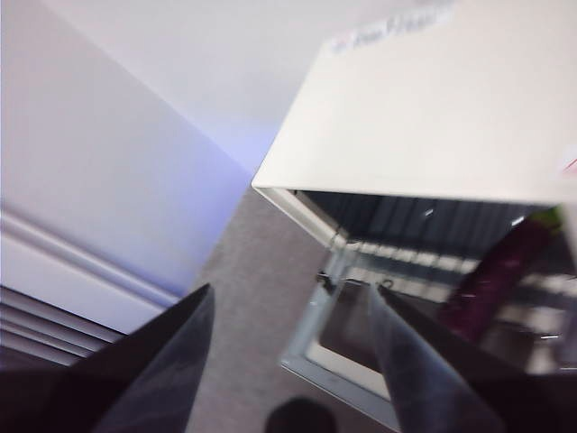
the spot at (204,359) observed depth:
119 mm
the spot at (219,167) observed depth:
1450 mm
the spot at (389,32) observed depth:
400 mm
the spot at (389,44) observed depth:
388 mm
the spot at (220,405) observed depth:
567 mm
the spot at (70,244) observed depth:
1184 mm
